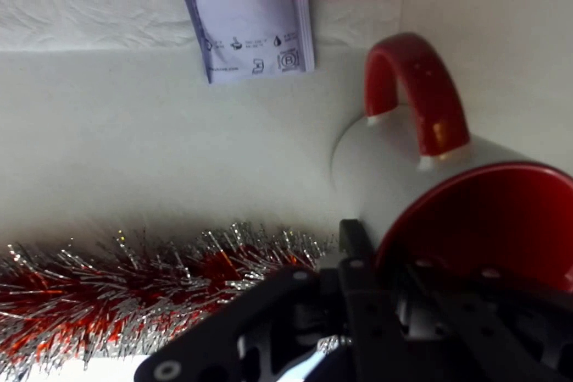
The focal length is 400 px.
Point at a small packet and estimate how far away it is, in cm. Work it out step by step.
Pixel: (253, 32)
Edges: (198, 42), (310, 30)
Apparent span = sqrt((310 - 198)^2 + (42 - 30)^2) = 113 px
True span ≈ 5.7 cm
Depth = focal length * true span / apparent span = 400 * 5.7 / 113 = 20.2 cm
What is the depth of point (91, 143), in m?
0.236
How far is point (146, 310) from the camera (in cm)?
24.7
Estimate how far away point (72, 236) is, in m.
0.265
